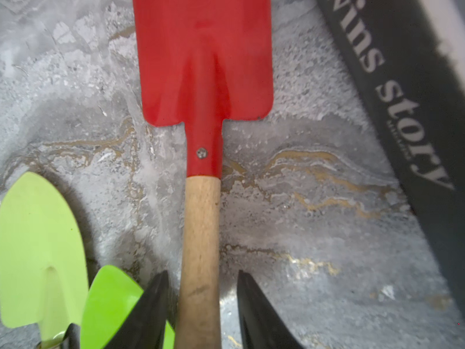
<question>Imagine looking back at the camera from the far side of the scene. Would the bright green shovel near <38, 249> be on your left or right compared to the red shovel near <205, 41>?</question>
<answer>right</answer>
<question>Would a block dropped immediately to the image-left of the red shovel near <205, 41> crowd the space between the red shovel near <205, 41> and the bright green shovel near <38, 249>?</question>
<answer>yes</answer>
